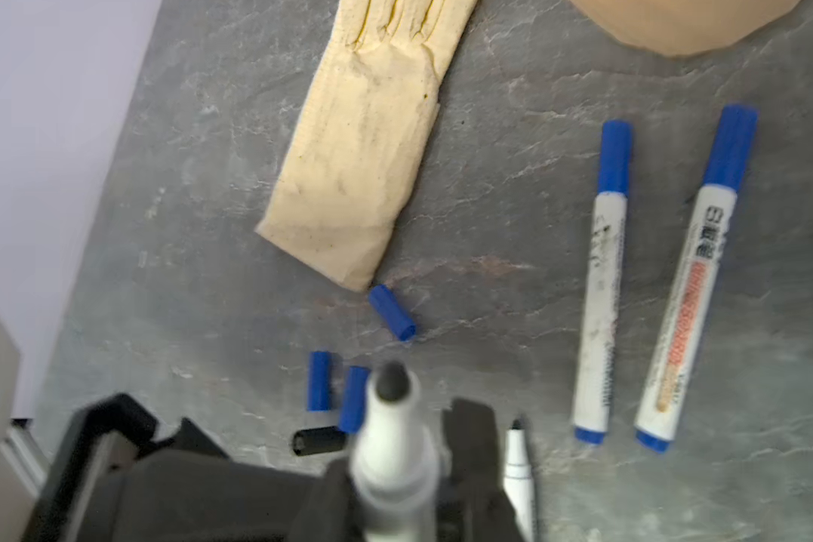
Scanning the gripper left-to-right across the camera view, does it line up with the blue pen cap at pixel (737, 117) before or after crossing where it is now? after
A person stands across from the camera looking straight at it. To that person, is the blue pen cap at pixel (737, 117) on the left or right side of the glove? left
